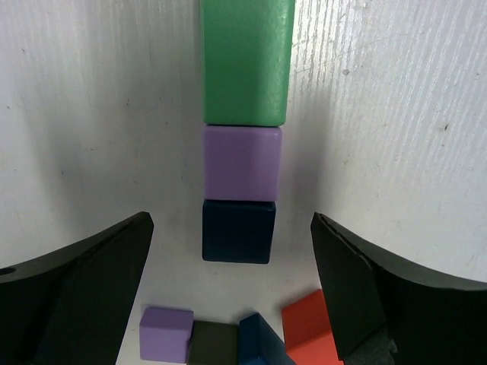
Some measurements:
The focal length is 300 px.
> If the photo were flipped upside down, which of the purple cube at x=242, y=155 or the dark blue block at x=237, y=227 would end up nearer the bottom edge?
the purple cube
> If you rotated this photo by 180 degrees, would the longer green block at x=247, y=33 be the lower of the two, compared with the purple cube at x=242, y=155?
yes
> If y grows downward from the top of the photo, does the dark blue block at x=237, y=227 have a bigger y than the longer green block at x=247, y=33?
yes
